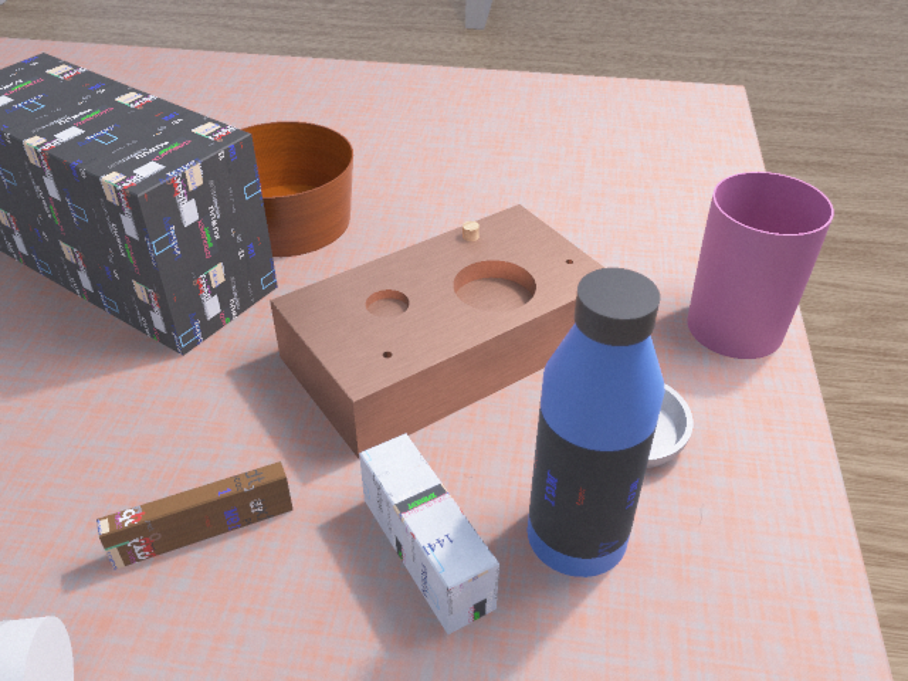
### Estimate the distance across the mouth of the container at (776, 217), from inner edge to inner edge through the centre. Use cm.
approx. 6 cm

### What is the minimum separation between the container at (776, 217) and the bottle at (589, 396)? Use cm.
approx. 13 cm

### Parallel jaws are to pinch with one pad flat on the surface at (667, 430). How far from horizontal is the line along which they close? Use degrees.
approx. 89°

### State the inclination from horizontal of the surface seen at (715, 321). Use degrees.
approx. 88°

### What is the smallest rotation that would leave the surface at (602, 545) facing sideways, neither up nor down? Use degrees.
approx. 0°

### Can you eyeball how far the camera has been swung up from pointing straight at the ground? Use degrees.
approx. 48°

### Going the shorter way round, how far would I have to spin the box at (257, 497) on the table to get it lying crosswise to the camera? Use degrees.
approx. 24°

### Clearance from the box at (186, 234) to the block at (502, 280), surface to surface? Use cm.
approx. 5 cm

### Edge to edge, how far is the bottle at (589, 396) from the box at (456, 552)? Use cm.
approx. 3 cm

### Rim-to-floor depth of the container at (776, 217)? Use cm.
approx. 8 cm

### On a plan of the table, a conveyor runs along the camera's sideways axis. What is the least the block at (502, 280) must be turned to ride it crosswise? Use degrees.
approx. 56°

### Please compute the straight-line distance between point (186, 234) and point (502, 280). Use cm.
approx. 18 cm

